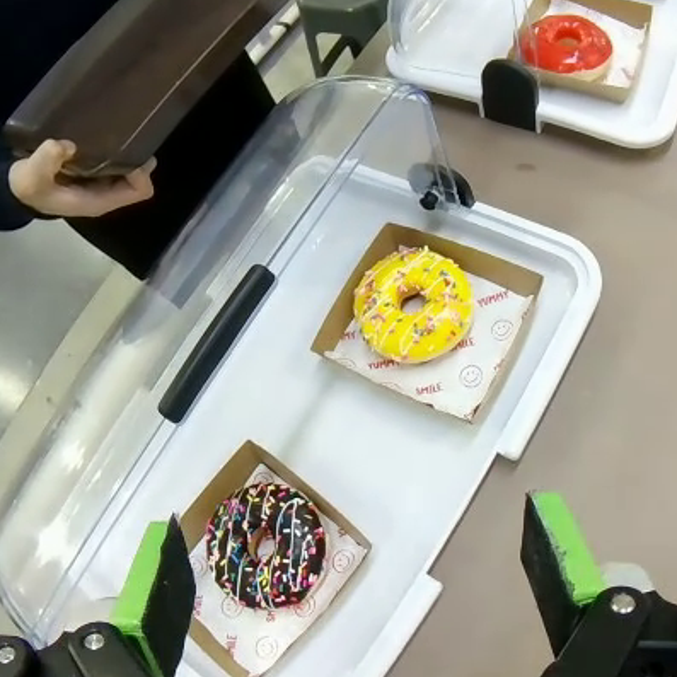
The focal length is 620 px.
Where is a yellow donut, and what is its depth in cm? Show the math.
Position in the image: (422, 335)
Endpoints: (361, 332), (466, 279)
Apparent size = sqrt((466 - 361)^2 + (332 - 279)^2) = 118 px
Actual size: about 9.1 cm
Distance = focal length * actual size / apparent size = 620 * 9.1 / 118 = 47.8 cm
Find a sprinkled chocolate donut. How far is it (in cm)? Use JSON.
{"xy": [263, 510], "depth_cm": 42.4}
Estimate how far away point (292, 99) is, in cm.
40.8
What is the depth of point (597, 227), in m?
0.491
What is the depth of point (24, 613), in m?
0.296
